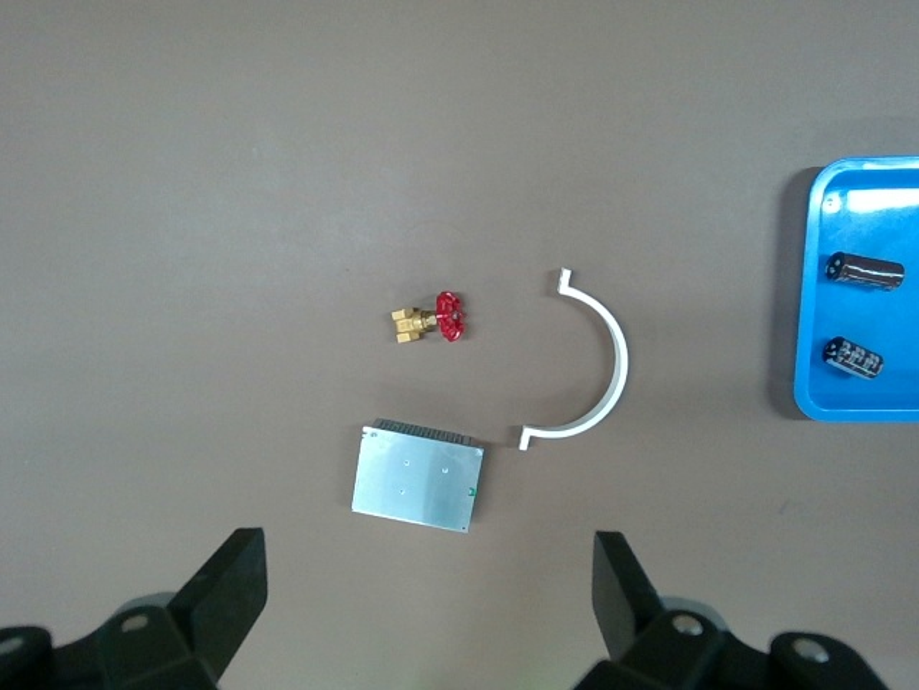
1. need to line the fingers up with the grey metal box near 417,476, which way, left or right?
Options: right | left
left
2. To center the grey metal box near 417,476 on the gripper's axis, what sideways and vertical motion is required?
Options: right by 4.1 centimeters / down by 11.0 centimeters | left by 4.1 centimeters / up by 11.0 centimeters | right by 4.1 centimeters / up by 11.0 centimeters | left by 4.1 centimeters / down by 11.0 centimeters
left by 4.1 centimeters / down by 11.0 centimeters
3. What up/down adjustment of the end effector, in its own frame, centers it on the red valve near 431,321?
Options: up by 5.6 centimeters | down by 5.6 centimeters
up by 5.6 centimeters
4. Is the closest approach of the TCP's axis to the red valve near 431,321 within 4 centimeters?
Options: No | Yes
No
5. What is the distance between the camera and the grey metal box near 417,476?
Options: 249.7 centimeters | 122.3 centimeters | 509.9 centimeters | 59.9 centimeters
59.9 centimeters
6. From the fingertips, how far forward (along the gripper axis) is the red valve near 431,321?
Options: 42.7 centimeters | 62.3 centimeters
42.7 centimeters
